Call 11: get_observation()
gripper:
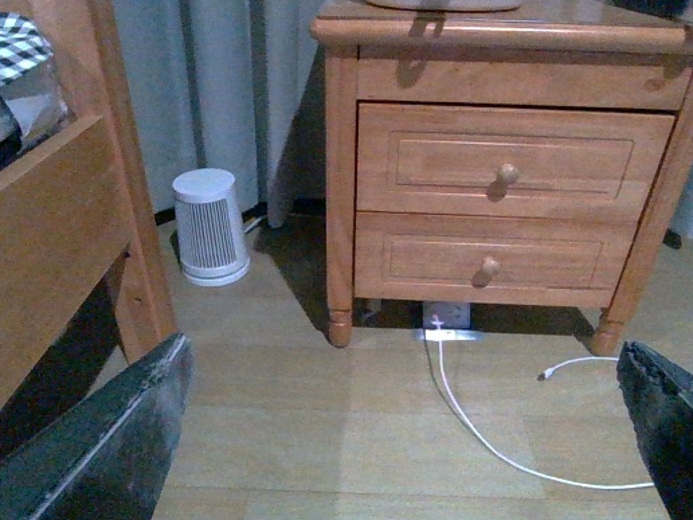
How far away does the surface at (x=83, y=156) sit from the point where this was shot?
53.4 cm
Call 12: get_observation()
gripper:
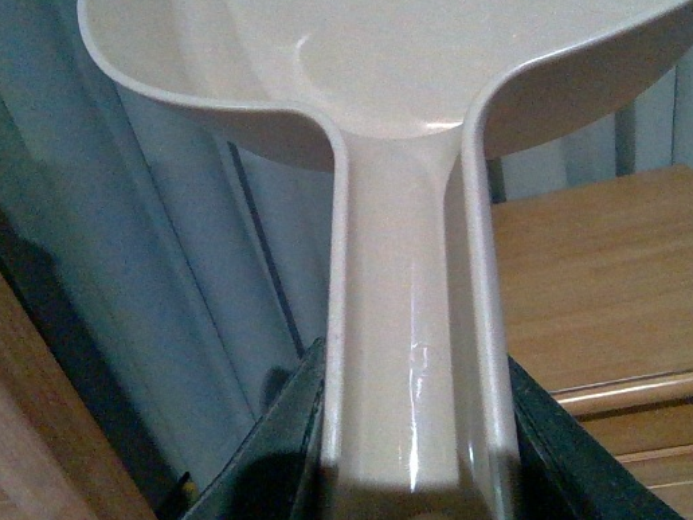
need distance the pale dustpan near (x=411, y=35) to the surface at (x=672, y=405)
41.5 cm
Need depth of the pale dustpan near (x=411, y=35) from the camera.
18.3 cm
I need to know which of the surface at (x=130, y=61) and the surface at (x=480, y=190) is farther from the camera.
The surface at (x=130, y=61)
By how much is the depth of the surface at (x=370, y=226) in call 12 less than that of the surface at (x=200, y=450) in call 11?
61.3 cm
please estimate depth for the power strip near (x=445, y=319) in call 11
89.0 cm
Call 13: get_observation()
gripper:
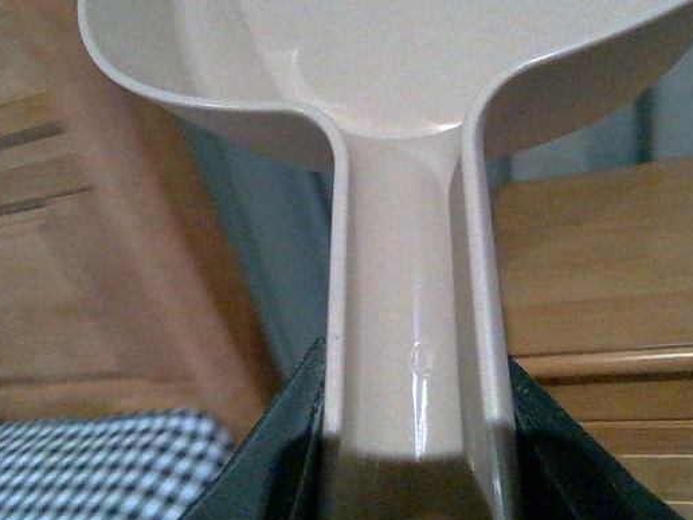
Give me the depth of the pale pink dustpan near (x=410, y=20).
18.1 cm
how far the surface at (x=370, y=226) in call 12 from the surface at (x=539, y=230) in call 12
64.2 cm
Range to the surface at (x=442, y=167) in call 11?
67.4 cm
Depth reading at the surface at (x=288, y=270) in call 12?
81.6 cm
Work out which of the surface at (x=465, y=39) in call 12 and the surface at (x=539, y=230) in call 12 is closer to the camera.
The surface at (x=465, y=39) in call 12
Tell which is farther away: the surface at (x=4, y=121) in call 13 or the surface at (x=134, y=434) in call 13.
The surface at (x=134, y=434) in call 13
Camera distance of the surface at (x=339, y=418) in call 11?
76.4 cm
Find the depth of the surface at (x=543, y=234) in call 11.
71.0 cm
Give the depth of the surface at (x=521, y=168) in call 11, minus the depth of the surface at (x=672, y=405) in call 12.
21.8 cm
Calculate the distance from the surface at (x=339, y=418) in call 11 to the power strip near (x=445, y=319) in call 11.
24.9 cm
